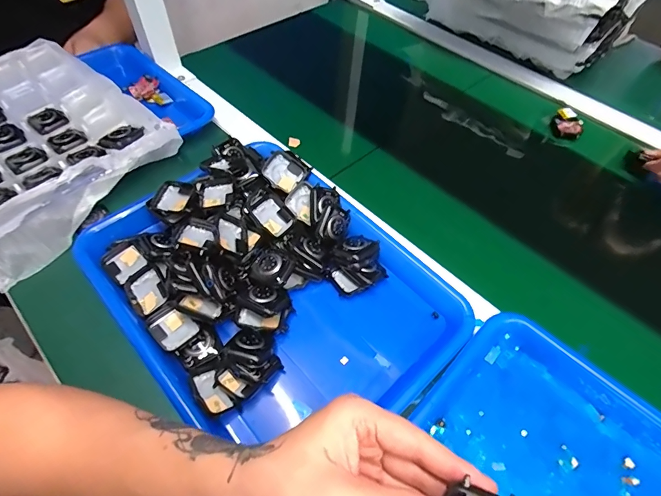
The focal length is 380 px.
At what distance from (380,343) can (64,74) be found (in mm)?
537

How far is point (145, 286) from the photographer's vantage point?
0.360 metres

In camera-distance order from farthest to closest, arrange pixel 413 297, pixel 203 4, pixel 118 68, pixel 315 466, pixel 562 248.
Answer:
pixel 203 4 > pixel 562 248 > pixel 118 68 > pixel 413 297 > pixel 315 466

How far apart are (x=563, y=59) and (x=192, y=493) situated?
29.19 inches

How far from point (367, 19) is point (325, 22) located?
8.9cm

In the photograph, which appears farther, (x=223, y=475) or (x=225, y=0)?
(x=225, y=0)

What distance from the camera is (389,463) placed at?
0.226 metres

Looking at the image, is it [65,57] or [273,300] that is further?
[65,57]

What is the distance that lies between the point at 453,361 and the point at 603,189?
74.6 cm

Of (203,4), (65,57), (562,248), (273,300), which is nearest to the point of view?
(273,300)

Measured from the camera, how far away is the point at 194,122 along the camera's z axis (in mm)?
495

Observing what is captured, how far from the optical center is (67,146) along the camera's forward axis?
44.8 centimetres

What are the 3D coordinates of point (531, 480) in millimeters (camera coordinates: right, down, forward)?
(156, 180, 297)

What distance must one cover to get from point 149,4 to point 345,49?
0.447 metres

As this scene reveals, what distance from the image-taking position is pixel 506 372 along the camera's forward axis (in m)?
0.345

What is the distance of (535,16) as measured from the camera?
1.897ft

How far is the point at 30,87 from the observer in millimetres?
510

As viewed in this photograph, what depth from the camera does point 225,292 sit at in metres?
0.349

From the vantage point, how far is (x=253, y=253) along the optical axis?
1.219 feet

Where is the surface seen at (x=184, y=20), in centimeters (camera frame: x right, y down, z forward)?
(-45.2, -70.3, 118.8)

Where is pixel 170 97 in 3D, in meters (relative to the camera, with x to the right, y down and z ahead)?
(-0.233, -0.219, 0.559)

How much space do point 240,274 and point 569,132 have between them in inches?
19.76
